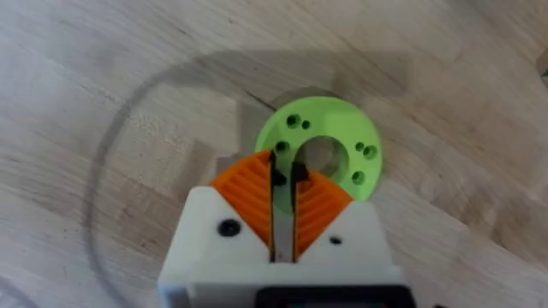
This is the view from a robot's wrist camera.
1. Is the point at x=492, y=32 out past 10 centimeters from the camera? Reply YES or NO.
YES
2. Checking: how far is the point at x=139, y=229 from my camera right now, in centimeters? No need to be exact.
22
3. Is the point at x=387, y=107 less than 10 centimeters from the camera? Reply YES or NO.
NO
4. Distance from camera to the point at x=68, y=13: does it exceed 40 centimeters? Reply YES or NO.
NO
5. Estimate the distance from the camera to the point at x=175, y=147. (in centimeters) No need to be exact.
21
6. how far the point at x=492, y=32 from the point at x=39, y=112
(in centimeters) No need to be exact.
32
